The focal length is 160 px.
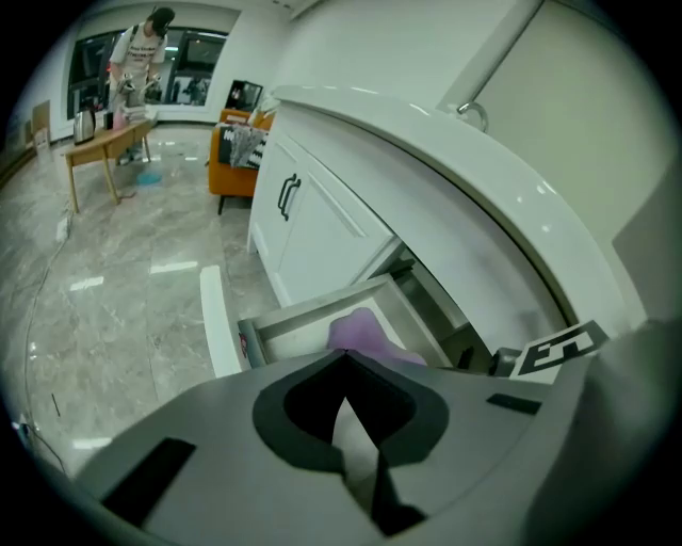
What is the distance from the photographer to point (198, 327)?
49.6 cm

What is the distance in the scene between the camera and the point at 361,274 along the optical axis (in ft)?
0.89

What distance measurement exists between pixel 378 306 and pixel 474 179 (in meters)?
0.24

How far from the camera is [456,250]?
0.507ft

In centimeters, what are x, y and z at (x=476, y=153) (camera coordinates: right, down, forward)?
(11.1, -9.9, 9.4)

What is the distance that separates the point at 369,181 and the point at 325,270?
19.0cm

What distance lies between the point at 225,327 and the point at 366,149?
27.3cm

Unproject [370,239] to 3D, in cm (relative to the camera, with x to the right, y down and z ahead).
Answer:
(3.9, -4.7, 23.7)

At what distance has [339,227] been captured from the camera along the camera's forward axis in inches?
11.10

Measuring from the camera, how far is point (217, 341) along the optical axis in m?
0.08

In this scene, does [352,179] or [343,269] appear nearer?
[352,179]

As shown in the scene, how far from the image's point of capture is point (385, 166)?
0.639 feet

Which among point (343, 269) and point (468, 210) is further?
point (343, 269)

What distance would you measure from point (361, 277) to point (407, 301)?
86mm

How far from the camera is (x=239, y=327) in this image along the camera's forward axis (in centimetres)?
12.3

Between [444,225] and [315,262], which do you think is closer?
[444,225]

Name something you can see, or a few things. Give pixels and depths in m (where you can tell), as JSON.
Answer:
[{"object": "drawer", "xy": [310, 317]}, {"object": "black handle", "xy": [287, 196], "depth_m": 0.373}, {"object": "cloth", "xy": [362, 333]}]

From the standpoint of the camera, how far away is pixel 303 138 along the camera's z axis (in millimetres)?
316
